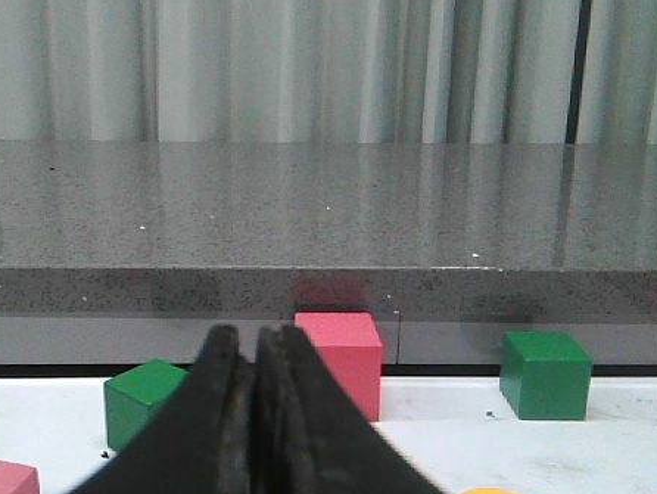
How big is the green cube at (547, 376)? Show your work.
True size ~ 6.2 cm
Edge pixels: (501, 376), (589, 376)
Apparent size = 589 - 501 = 88 px
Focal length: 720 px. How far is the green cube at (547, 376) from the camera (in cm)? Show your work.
Depth = focal length * true size / apparent size = 720 * 6.2 / 88 = 50.7 cm
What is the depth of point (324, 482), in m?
0.072
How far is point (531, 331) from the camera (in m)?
0.584
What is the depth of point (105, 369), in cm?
59.4
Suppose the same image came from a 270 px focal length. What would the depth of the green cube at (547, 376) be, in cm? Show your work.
Depth = focal length * true size / apparent size = 270 * 6.2 / 88 = 19.0 cm
